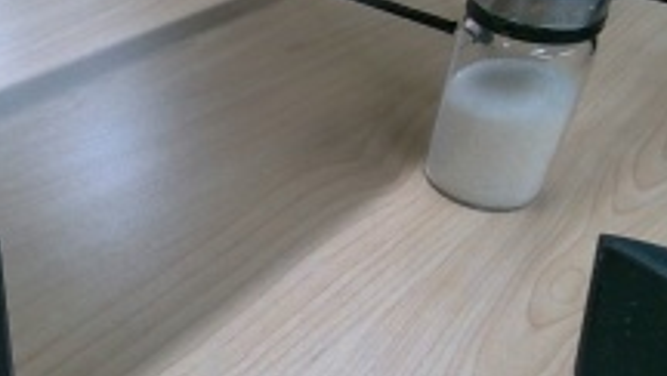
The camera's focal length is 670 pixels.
depth to the spot at 35,140 - 35.9 cm.
straight-line distance the spot at 535,106 to the jar at 514,75 - 1.8 cm.
lens-to-spot at 588,248 distance - 33.7 cm.
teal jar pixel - No teal jar in view.
